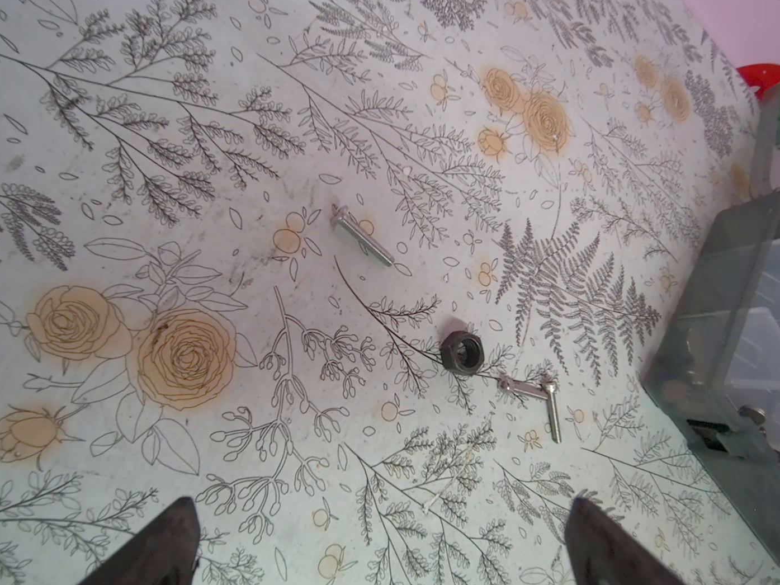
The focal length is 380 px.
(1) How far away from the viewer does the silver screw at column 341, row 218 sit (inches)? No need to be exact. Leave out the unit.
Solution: 8
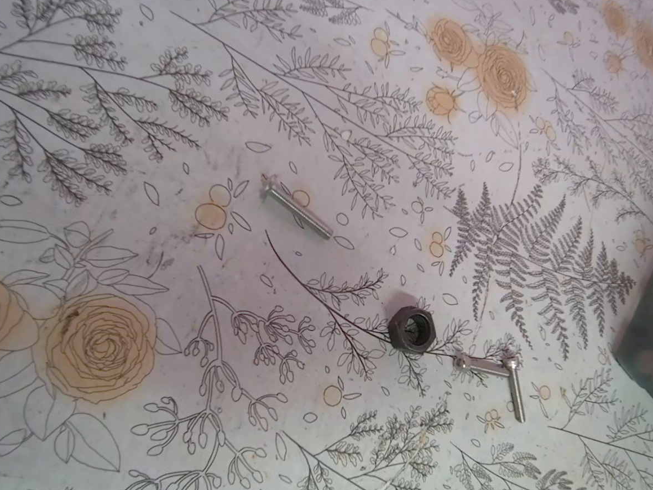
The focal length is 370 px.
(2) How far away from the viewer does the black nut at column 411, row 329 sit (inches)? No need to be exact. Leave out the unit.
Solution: 8
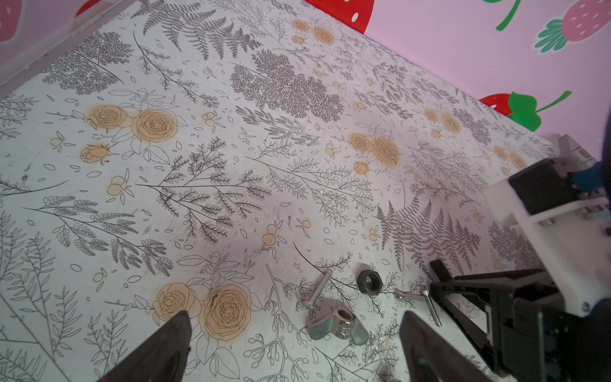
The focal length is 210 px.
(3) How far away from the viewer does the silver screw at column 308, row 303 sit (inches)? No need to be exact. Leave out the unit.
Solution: 7
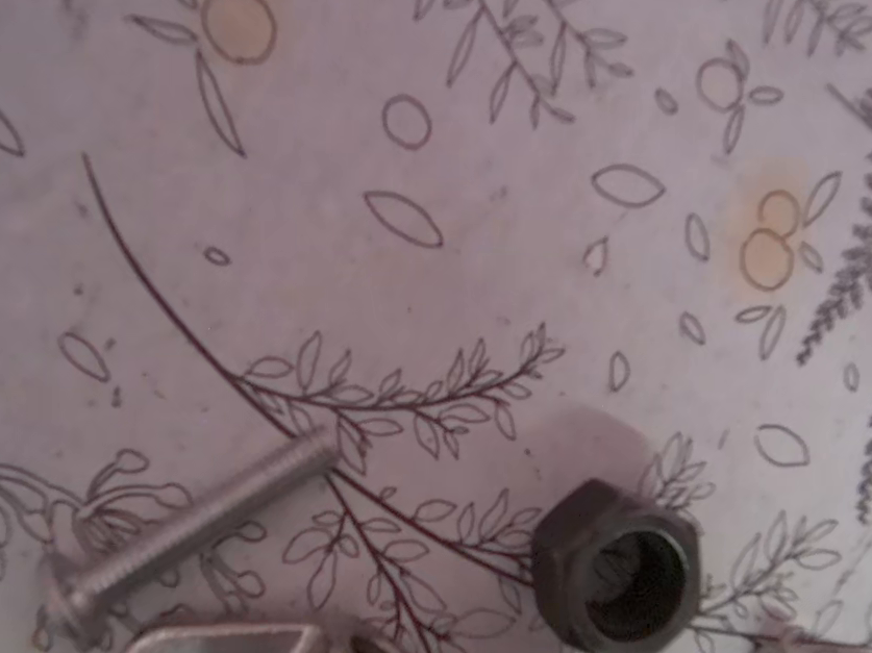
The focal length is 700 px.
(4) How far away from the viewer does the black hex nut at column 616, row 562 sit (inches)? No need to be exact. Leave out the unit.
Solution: 4
